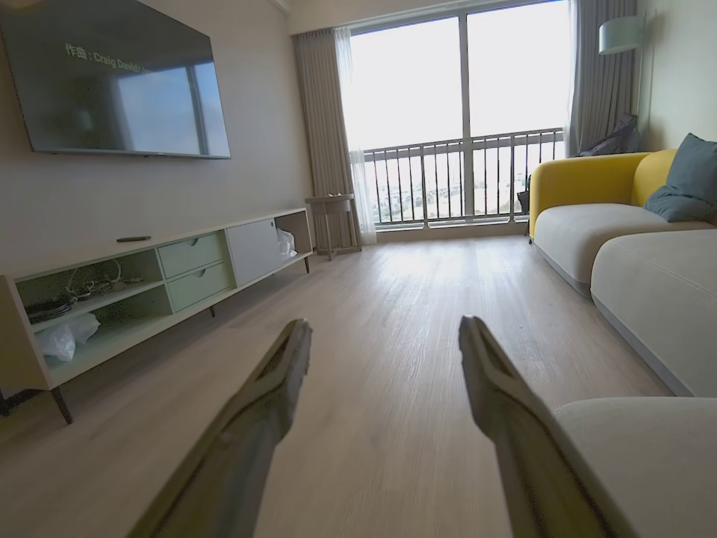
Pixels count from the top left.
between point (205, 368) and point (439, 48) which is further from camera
Point (439, 48)

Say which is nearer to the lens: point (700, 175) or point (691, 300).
Point (691, 300)

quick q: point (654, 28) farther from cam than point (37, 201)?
Yes

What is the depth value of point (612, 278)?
About 1.20 metres

